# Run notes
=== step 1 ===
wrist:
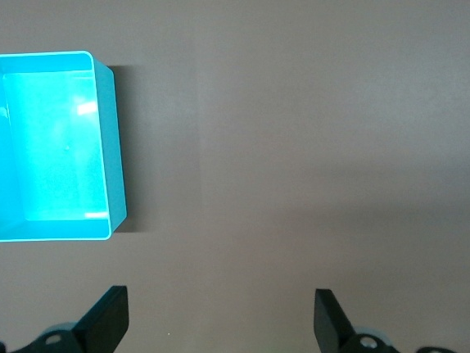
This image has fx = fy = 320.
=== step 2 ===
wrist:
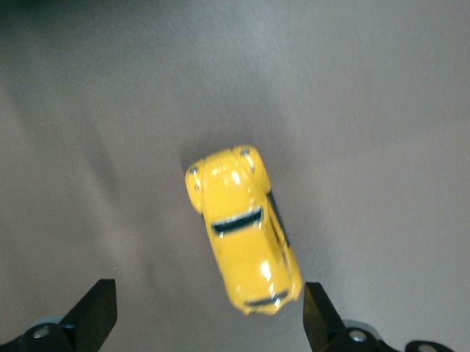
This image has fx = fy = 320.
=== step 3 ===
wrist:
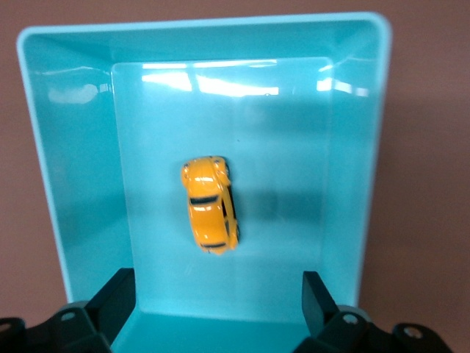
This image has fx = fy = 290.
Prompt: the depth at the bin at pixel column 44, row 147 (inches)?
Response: Approx. 8.5 inches.

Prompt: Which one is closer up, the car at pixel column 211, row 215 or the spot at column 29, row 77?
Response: The spot at column 29, row 77.

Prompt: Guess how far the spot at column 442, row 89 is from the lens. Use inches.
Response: Approx. 10.1 inches.

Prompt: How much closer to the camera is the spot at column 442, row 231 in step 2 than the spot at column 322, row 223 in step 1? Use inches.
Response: 17.5 inches.

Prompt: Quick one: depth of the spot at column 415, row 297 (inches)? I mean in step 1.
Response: Approx. 26.1 inches.

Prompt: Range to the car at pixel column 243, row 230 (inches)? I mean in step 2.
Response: Approx. 6.9 inches.

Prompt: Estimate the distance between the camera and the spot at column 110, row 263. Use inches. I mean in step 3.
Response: Approx. 11.8 inches.

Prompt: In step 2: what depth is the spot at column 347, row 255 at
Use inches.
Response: Approx. 8.2 inches.

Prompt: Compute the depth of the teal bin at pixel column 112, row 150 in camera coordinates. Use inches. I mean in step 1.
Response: Approx. 23.5 inches.

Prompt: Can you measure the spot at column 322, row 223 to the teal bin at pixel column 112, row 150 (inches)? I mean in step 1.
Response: Approx. 17.1 inches.

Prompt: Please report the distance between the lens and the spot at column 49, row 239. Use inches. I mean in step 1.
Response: Approx. 22.7 inches.

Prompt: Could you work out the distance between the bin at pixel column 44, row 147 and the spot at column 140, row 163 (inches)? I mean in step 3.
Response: Approx. 4.0 inches.

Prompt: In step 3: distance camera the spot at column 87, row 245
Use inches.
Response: Approx. 10.4 inches.

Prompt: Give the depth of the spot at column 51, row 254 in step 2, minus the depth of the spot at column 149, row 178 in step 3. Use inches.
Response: -3.9 inches.

